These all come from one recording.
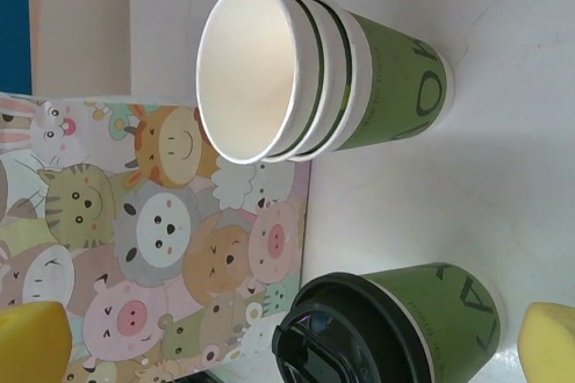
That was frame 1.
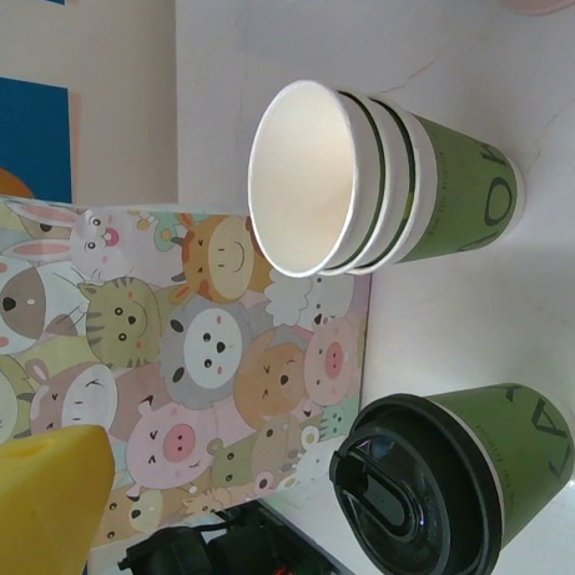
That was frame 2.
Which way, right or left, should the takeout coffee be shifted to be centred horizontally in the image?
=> Left
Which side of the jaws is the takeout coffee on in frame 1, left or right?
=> Right
